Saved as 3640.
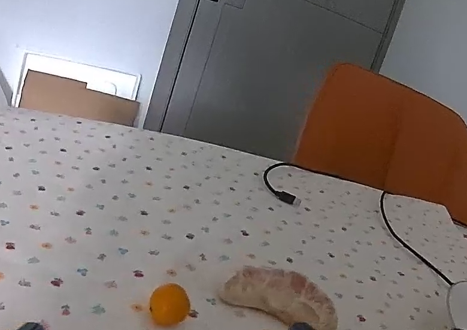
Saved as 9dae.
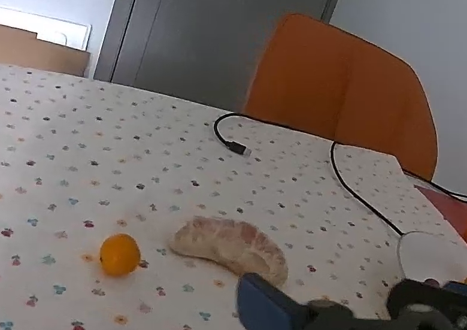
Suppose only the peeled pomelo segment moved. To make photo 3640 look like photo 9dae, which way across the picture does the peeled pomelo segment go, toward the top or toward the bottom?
toward the top

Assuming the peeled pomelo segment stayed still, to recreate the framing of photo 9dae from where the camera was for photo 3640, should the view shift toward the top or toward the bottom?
toward the bottom

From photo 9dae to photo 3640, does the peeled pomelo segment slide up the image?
no

